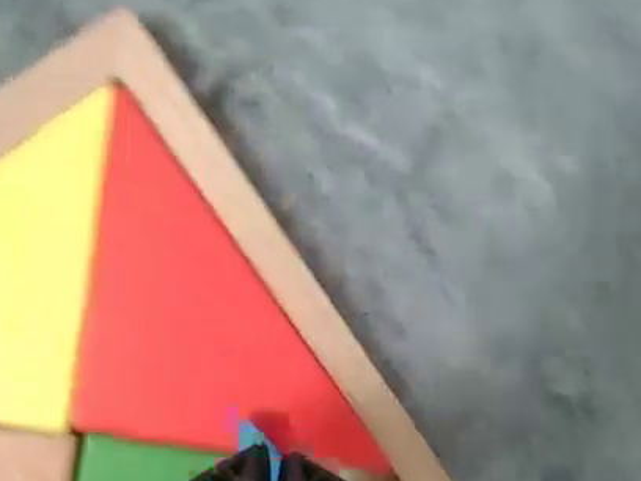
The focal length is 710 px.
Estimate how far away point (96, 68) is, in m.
0.143
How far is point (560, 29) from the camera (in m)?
0.163
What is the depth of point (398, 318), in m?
0.168
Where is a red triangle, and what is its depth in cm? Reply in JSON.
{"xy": [190, 348], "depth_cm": 15.1}
